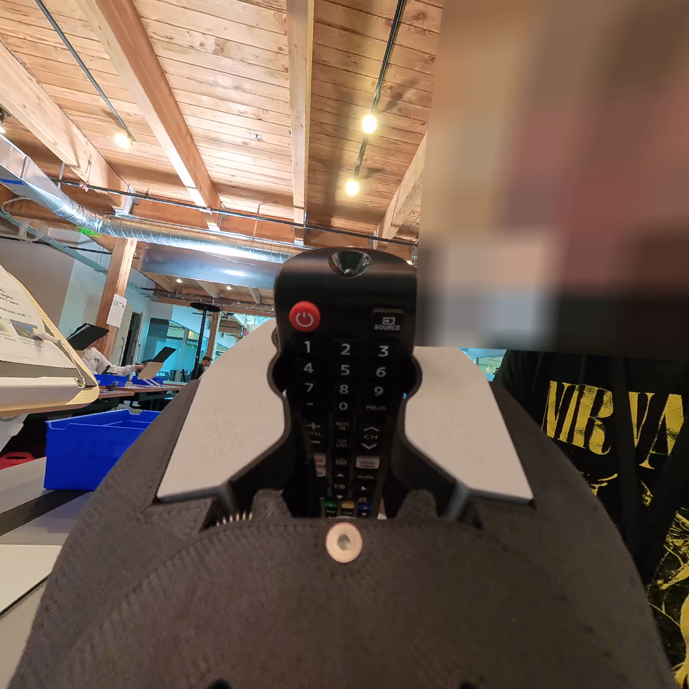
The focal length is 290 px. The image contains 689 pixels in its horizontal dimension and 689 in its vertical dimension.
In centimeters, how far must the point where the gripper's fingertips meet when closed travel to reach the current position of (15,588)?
37.2

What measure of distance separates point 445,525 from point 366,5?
2.922 meters

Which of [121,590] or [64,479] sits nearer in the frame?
[121,590]

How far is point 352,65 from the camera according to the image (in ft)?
7.391

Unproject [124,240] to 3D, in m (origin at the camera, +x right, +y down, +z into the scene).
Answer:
(-3.114, -1.477, 4.096)

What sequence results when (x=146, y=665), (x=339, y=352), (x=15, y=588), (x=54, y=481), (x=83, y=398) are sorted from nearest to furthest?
(x=146, y=665), (x=339, y=352), (x=15, y=588), (x=83, y=398), (x=54, y=481)

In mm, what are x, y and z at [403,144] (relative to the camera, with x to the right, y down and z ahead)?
(601, -2024, 2925)

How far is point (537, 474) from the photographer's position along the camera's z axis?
63mm

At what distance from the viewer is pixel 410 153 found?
118.97 inches

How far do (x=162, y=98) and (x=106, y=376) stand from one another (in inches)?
101.01

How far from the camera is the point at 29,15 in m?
2.151

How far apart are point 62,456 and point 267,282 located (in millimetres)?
4370

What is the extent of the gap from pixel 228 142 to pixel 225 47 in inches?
38.00

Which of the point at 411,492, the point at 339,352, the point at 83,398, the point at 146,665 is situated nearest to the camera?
the point at 146,665

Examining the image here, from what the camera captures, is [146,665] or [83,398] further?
[83,398]

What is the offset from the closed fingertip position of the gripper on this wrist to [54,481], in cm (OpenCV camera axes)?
(-44.8, 22.2, 30.3)

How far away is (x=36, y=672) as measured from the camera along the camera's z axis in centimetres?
4.0

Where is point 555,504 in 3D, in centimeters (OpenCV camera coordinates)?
(4.2, 3.2, 5.8)

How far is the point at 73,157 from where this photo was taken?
311.5cm

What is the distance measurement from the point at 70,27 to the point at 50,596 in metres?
3.847

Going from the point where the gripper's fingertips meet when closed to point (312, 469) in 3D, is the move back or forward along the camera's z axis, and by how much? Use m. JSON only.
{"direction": "back", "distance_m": 0.030}

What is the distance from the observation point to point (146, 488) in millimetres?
61

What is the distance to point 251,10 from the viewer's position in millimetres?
1980

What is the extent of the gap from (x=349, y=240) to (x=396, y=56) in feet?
8.152

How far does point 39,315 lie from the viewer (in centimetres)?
37.1

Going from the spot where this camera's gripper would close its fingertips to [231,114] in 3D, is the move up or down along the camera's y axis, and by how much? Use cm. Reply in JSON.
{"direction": "up", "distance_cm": 220.1}
